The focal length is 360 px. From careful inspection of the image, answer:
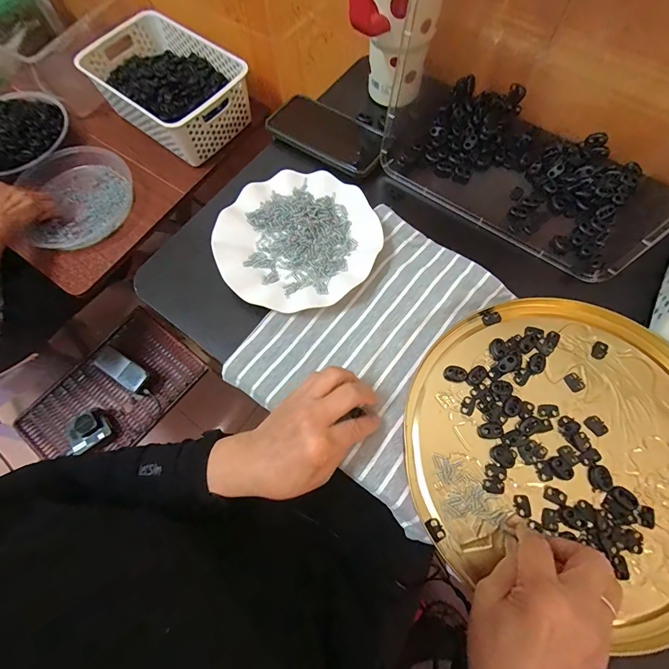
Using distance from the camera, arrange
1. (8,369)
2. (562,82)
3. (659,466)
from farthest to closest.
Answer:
(8,369) → (562,82) → (659,466)

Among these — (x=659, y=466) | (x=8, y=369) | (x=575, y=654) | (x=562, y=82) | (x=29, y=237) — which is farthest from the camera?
(x=8, y=369)

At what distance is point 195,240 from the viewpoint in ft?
2.684

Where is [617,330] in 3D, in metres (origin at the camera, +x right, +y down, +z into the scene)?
(0.292, -0.004, 0.374)

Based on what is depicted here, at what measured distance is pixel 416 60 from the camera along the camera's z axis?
0.454 meters

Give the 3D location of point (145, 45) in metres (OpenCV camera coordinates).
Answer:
(-0.415, -0.635, 0.796)

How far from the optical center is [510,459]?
13.24 inches

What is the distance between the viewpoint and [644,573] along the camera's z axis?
0.992ft

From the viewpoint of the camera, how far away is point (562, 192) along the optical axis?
0.437m

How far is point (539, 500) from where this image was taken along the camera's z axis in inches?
12.85

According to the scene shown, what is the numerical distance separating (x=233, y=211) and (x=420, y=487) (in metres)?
0.364

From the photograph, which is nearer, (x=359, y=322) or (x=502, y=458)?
(x=502, y=458)

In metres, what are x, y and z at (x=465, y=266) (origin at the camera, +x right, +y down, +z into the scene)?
(0.146, -0.075, 0.401)

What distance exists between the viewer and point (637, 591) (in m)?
0.298

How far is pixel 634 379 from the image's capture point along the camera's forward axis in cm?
35.8

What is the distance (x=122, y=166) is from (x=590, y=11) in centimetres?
80.7

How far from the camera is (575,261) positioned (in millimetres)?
408

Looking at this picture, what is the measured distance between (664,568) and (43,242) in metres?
0.981

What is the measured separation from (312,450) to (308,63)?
2.253ft

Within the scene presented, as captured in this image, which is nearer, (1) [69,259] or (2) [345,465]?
(2) [345,465]

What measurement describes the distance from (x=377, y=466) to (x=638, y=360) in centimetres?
28.2

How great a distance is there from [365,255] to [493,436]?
0.226 meters

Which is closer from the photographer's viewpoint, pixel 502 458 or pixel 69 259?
pixel 502 458
